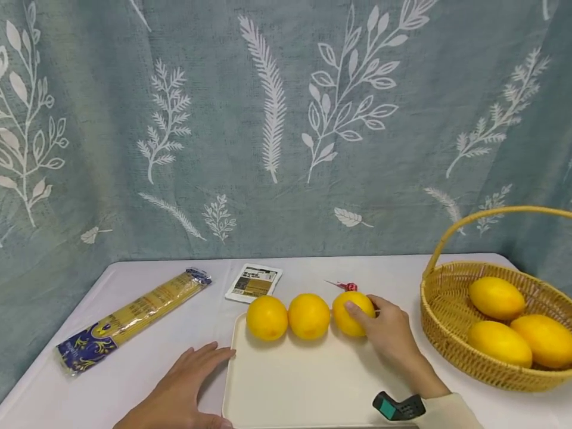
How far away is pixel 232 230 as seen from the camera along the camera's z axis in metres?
0.686

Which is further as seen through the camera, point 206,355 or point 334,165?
point 334,165

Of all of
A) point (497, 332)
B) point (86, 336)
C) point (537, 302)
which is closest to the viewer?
point (497, 332)

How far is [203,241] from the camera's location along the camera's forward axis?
708 millimetres

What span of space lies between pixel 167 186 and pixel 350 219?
41.6 centimetres

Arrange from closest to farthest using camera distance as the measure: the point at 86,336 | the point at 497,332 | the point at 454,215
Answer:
the point at 497,332 → the point at 86,336 → the point at 454,215

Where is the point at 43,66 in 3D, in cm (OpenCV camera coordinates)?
(-37.9, -25.6, 44.6)

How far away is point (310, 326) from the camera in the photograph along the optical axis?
1.642ft

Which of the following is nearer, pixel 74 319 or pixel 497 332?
pixel 497 332

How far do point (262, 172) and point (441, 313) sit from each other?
469mm

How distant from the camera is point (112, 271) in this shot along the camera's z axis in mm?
698

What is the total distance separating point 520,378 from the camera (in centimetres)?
43.3

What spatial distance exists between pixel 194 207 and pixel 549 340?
676 mm

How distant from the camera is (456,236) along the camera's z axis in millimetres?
736

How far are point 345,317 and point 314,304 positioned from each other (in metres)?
0.057

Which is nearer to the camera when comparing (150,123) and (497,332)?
(497,332)

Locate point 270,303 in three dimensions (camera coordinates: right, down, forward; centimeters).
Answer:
(-2.9, 18.1, 54.1)

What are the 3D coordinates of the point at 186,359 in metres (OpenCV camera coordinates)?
(-0.166, 0.267, 0.483)

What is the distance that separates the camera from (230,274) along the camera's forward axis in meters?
0.690

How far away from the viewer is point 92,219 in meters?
0.618

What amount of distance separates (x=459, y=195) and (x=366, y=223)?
8.16 inches

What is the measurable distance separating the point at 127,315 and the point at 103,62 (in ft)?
1.657

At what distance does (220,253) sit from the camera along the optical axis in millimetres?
731
